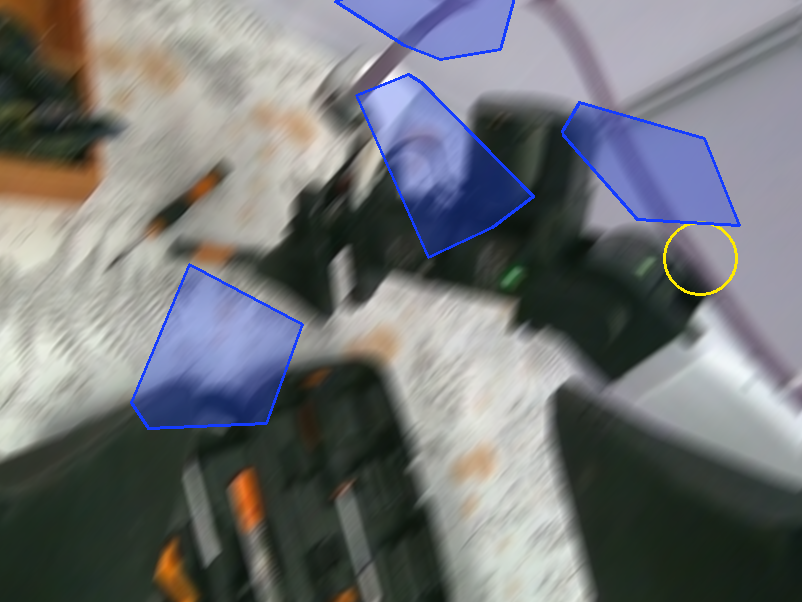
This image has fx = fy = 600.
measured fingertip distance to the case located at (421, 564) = 43.6 centimeters.
